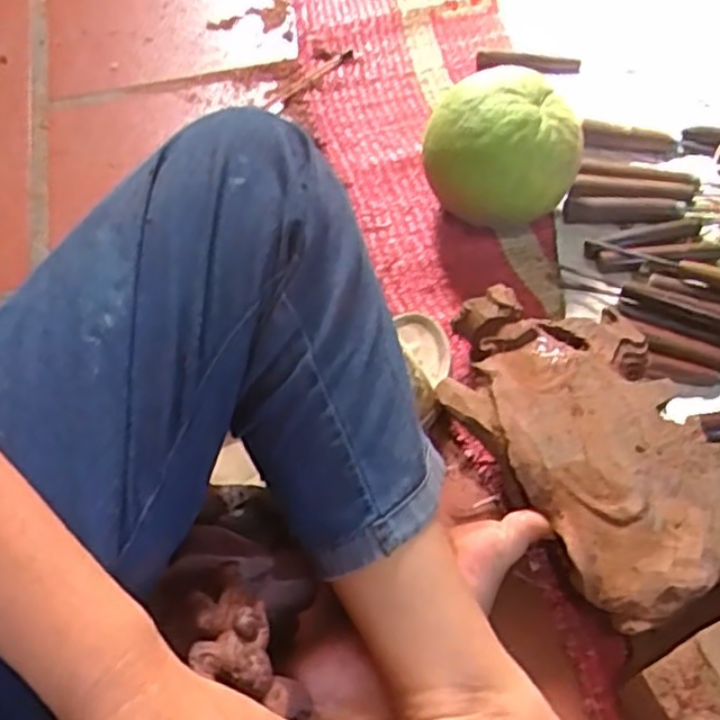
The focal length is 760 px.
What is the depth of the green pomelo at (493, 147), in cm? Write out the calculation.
Edge pixels: (501, 65), (500, 229)
Physical size ≈ 14.8 cm
Size in pixels = sqrt((501 - 500)^2 + (229 - 65)^2) = 164 px
Depth = focal length * physical size / size in pixels = 760 * 14.8 / 164 = 68.6 cm
